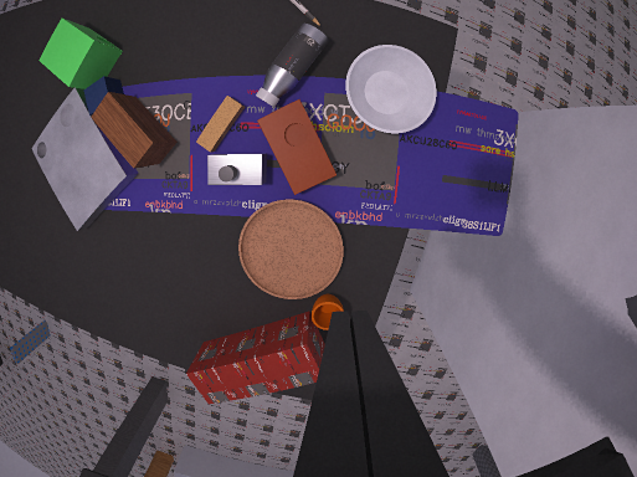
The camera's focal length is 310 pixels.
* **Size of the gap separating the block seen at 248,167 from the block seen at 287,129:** 0.5in
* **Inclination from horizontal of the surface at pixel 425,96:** 56°
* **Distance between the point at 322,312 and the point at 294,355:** 3.7in
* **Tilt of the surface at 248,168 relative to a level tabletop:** 0°
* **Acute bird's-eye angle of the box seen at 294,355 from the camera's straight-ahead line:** 66°
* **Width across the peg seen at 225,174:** 0.8in
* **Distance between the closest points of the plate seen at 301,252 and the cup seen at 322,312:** 0.3in
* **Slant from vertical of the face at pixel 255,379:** 90°
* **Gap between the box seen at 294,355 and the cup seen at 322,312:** 0.3in
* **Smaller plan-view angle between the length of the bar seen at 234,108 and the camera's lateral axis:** 52°
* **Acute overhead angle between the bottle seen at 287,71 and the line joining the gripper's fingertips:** 54°
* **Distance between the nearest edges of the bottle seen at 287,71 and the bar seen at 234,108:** 0.9in
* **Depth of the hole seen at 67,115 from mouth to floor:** 0.3in
